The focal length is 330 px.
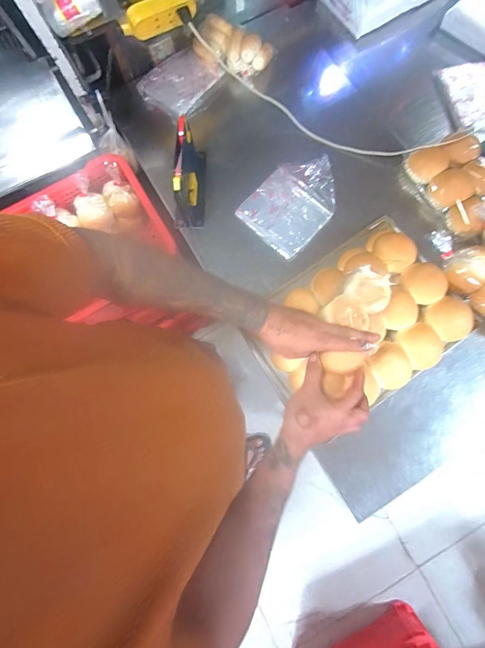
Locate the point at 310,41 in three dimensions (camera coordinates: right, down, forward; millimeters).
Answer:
(215, -897, 980)

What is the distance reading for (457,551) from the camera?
1325 millimetres

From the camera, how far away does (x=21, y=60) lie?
2.490 feet

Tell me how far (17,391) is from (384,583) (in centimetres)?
158.8

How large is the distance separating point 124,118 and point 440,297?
0.896 meters

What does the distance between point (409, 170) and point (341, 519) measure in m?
1.265

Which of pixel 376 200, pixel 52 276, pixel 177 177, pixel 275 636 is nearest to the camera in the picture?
pixel 52 276

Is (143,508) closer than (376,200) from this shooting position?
Yes

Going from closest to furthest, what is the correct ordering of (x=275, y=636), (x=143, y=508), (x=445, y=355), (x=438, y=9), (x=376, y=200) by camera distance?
1. (x=143, y=508)
2. (x=445, y=355)
3. (x=376, y=200)
4. (x=438, y=9)
5. (x=275, y=636)

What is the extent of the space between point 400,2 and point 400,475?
3.933 ft

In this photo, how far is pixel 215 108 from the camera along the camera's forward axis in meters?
0.923

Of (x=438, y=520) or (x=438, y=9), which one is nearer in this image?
(x=438, y=9)

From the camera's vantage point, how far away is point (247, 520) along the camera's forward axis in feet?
1.381

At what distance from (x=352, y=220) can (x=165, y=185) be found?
540 millimetres

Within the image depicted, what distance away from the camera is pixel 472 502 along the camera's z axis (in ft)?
4.668

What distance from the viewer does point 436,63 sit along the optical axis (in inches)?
33.25

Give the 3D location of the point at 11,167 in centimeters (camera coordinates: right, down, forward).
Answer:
(-57.7, -39.6, 80.9)

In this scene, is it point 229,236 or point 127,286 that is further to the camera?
point 229,236

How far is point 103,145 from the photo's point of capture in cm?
85.6

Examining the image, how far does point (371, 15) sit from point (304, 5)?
0.722 feet

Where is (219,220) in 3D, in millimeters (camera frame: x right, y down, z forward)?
(-56, -261, 798)

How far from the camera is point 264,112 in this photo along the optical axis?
41.16 inches

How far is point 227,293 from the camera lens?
1.495ft
